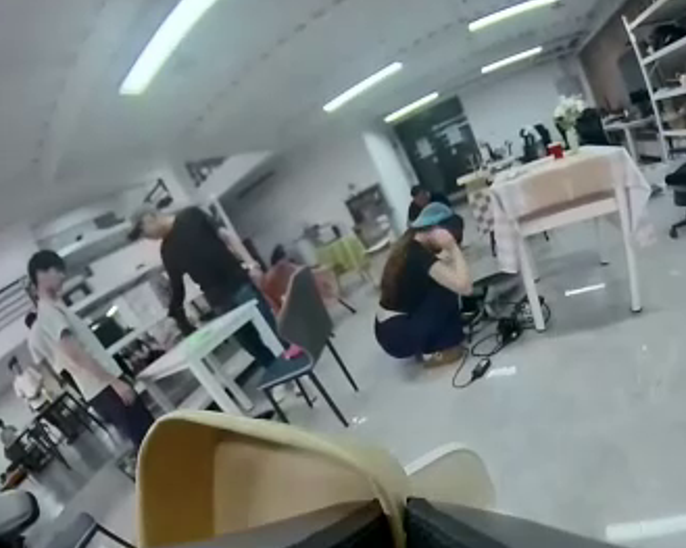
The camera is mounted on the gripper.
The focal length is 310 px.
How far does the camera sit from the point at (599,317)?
The range from the camera to the point at (599,317) is 4.0 feet.

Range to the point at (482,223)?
The depth of the point at (482,223) is 8.8 feet.

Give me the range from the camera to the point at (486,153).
Measured from the camera, the point at (486,153) is 15.5 feet away.

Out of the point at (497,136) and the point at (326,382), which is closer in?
Measured from the camera, the closer of the point at (497,136) and the point at (326,382) is the point at (326,382).

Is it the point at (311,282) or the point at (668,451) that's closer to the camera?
From the camera's viewpoint, the closer of the point at (311,282) and the point at (668,451) is the point at (668,451).

